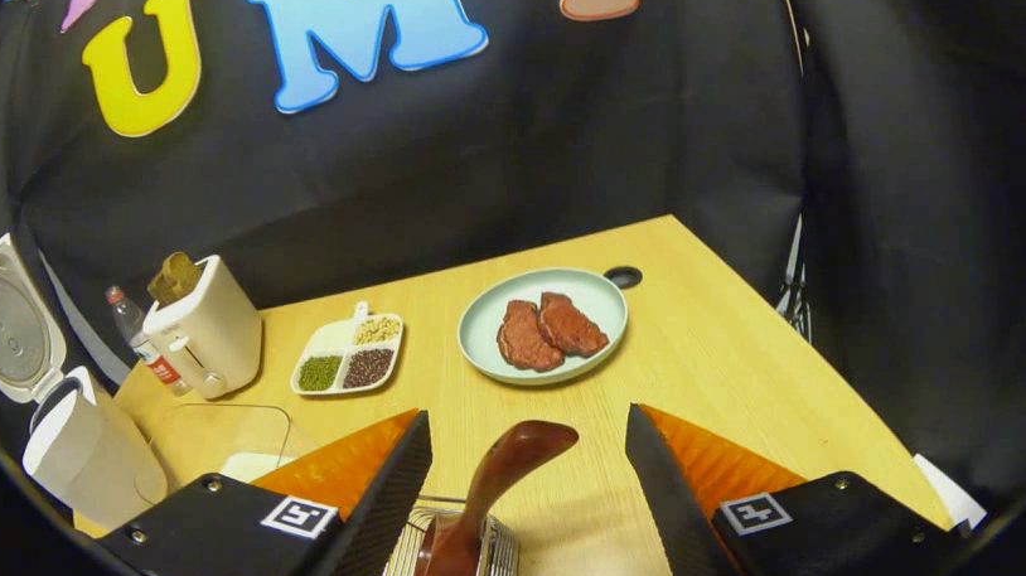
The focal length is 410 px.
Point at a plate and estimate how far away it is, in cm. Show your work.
Position in the image: (595, 294)
Opposite edges: (460, 348), (625, 307)
Span in pixels = sqrt((625 - 460)^2 + (348 - 307)^2) = 170 px
Physical span ≈ 19.0 cm
Depth = focal length * physical span / span in pixels = 410 * 19.0 / 170 = 45.8 cm
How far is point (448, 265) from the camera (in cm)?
67.4
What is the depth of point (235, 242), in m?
0.589
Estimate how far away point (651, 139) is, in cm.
63.0
